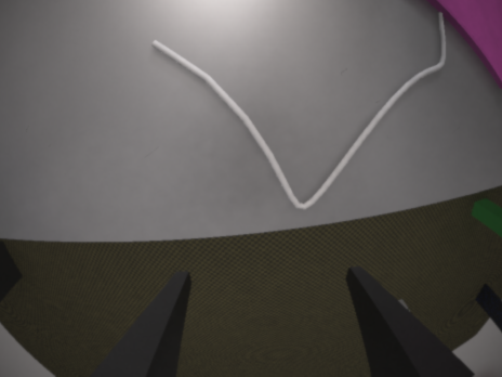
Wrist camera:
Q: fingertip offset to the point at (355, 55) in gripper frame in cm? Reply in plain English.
About 6.8 centimetres right, 12.2 centimetres up and 8.3 centimetres forward.

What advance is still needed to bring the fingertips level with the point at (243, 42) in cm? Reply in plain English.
8.0 centimetres forward.

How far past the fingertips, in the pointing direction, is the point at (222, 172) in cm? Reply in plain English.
Around 7.6 centimetres to go.

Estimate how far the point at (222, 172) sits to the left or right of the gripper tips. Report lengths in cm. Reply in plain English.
Just about 3.2 centimetres left.

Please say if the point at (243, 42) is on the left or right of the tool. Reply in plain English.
Easy: left.

